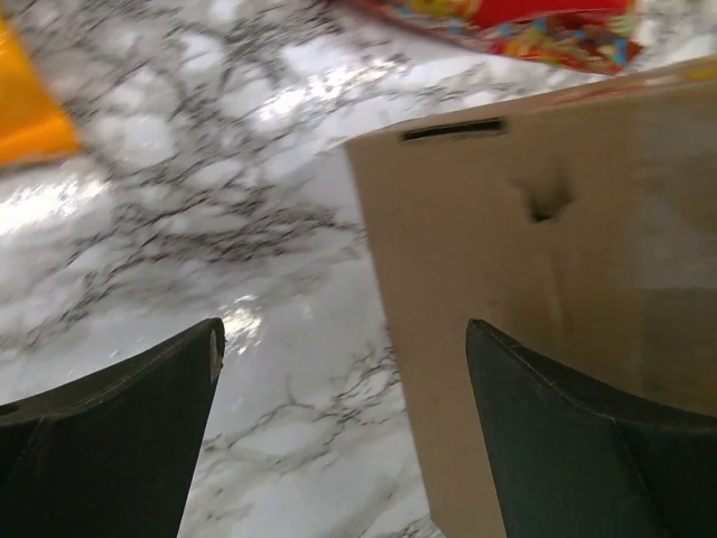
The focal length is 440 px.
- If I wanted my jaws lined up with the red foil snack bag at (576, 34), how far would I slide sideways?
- 12.3 cm right
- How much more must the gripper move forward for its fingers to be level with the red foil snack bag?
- ~16.9 cm
